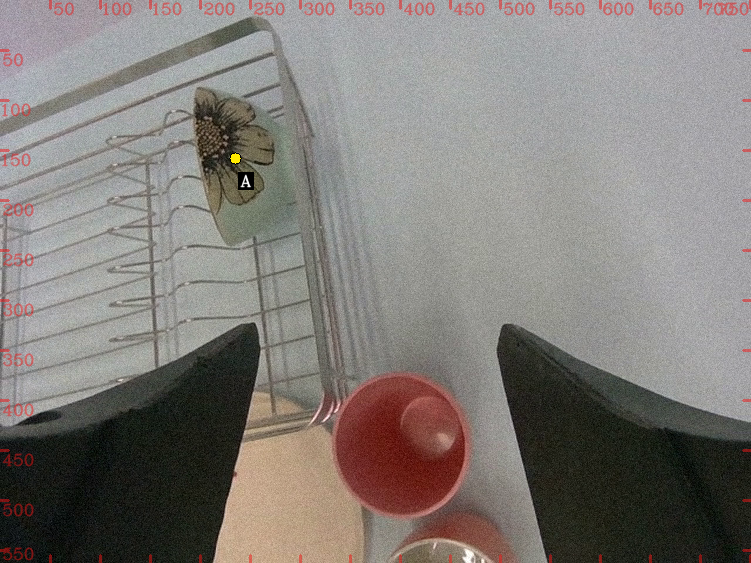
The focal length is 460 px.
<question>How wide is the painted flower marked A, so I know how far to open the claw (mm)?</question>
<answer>It measures about 52 millimetres.</answer>
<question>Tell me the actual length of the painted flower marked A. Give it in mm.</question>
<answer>close to 74 millimetres</answer>
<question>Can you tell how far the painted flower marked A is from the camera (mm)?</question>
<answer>Roughly 307 millimetres from the viewpoint.</answer>
